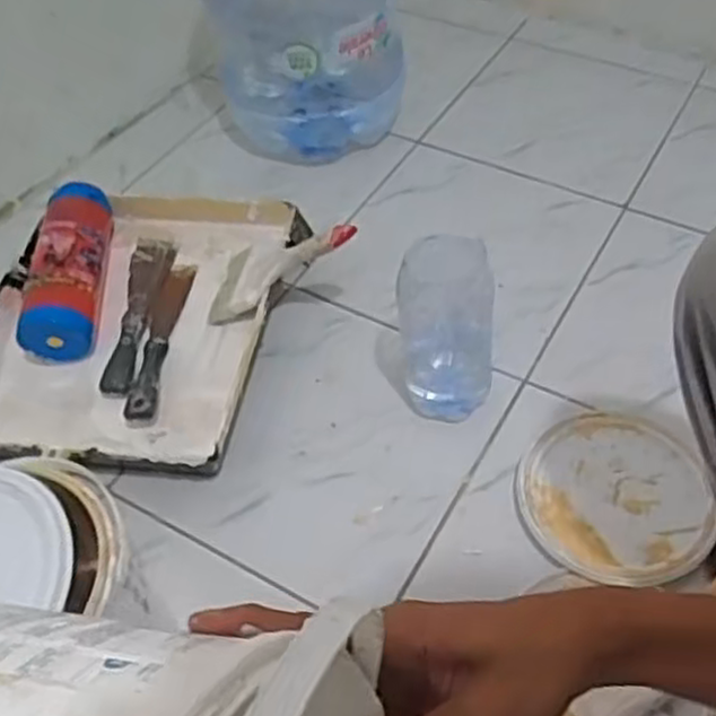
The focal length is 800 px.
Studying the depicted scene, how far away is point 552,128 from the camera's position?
40.82 inches

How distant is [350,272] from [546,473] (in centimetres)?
33.4

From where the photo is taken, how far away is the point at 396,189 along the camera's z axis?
0.975 metres

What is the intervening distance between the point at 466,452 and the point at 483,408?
0.052 meters

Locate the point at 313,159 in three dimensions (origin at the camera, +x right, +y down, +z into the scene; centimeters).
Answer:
(-5.5, -25.5, 102.2)

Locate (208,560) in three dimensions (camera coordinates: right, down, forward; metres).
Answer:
(-0.129, 0.177, 0.733)

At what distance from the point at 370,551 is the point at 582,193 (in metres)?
0.519

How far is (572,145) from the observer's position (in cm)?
101.4

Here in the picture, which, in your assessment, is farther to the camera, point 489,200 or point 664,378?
point 489,200

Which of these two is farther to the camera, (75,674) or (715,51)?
(715,51)

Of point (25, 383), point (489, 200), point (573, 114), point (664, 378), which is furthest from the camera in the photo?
point (573, 114)

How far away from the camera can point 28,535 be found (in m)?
0.537

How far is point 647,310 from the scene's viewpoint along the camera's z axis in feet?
2.736

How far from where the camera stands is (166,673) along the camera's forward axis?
269 mm

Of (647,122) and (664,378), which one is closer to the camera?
(664,378)

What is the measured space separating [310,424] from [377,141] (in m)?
0.426

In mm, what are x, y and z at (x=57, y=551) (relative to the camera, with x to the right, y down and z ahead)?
(-184, 119, 527)

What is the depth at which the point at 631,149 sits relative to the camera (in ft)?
3.268

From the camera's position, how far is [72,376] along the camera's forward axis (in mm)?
841

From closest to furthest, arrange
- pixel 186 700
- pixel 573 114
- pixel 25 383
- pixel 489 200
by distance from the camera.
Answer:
pixel 186 700 < pixel 25 383 < pixel 489 200 < pixel 573 114

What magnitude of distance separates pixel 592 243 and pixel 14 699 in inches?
30.73

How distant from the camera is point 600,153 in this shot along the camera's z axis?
39.14 inches

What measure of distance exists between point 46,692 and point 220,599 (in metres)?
0.454
